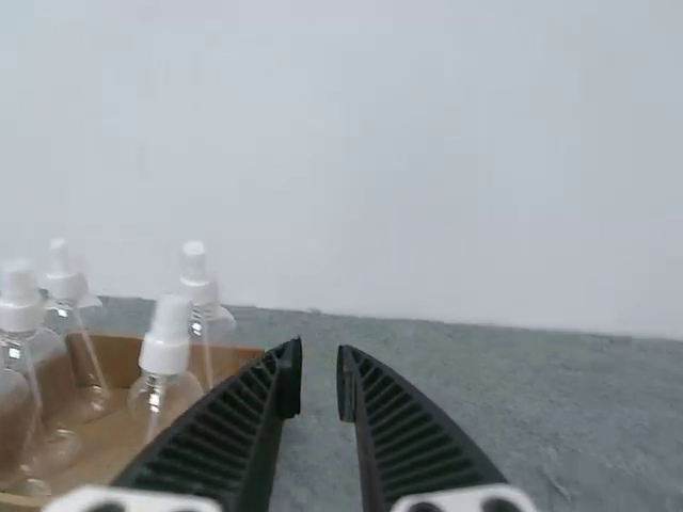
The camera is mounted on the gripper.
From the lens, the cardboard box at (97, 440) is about 34.7 cm away.
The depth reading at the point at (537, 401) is 41.9 cm.
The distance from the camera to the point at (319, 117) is 45.1 cm.
